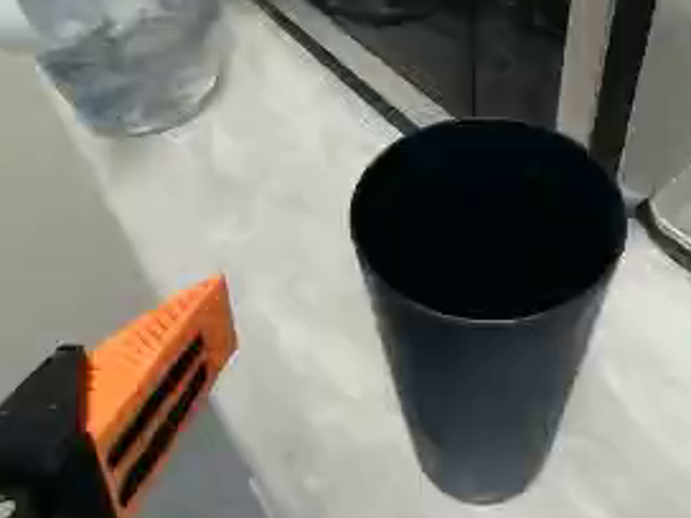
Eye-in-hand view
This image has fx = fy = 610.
Measured from the camera, the closer of the cup at x=486, y=366 and the desk at x=278, y=278 is the cup.
Measured from the camera, the closer of point x=379, y=196 and point x=275, y=293 is point x=379, y=196.
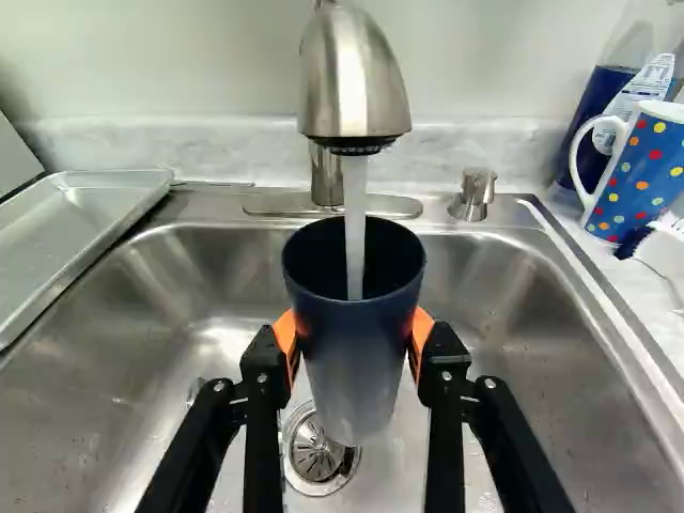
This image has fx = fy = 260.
Measured from the camera, the closer of point x=94, y=65 and the faucet at x=355, y=80 is the faucet at x=355, y=80.
Measured from the camera, the closer of the cup at x=353, y=346 and the tray at x=70, y=229 is the cup.
